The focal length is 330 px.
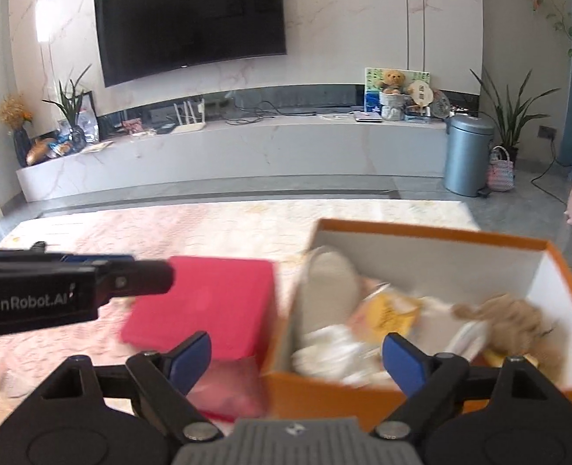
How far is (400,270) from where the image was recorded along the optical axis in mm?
371

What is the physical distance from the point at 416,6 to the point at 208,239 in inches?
71.02

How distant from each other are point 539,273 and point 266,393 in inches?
13.61

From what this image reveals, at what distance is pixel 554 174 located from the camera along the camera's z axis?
1.769 m

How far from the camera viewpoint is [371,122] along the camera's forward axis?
1653 millimetres

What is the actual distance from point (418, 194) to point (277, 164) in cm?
78.0

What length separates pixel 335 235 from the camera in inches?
14.62

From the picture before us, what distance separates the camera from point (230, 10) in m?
1.502

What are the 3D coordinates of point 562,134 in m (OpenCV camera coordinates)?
(1.953, -0.759, 1.641)

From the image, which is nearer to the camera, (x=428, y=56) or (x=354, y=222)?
(x=354, y=222)

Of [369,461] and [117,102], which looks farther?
[117,102]

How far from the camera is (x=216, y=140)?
1.775m

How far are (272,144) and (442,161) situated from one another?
96.4cm

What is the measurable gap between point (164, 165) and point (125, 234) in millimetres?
1385

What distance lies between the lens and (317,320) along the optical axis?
29.1 centimetres

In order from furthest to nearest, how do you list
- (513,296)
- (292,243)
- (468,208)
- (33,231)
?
(468,208) → (33,231) → (292,243) → (513,296)

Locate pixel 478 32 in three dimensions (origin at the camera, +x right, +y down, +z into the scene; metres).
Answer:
(1.125, -1.235, 1.442)

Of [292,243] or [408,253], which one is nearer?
[408,253]

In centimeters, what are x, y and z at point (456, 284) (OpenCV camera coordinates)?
(20.7, 6.0, 35.9)

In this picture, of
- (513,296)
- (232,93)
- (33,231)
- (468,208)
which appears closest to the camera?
(513,296)

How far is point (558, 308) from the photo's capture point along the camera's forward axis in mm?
256

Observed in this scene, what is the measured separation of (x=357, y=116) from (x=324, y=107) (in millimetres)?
238

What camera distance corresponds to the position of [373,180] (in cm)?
174.5
